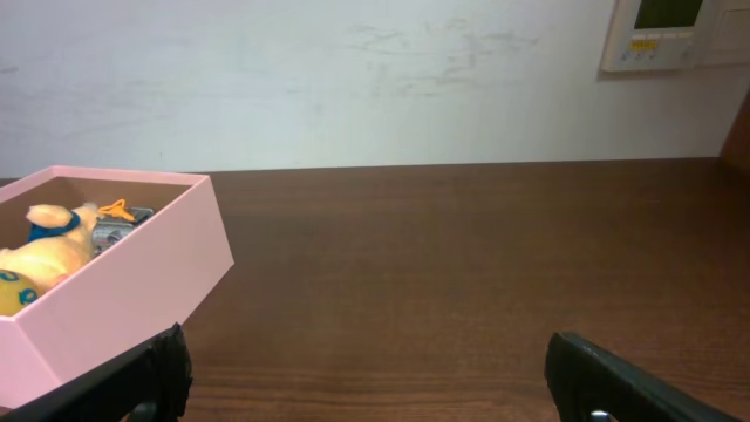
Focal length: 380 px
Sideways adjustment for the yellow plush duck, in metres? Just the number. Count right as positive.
-0.279
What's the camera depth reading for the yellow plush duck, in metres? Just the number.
0.330
